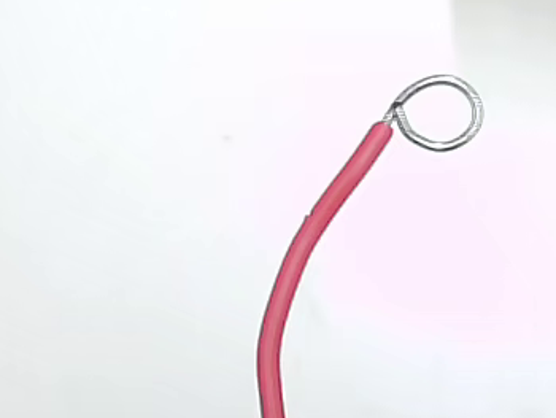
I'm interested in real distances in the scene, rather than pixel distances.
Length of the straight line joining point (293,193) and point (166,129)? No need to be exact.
roughly 0.04 m

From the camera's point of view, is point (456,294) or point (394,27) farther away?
point (394,27)

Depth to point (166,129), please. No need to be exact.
roughly 0.27 m

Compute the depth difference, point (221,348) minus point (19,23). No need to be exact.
roughly -0.05 m

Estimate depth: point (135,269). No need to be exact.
roughly 0.25 m

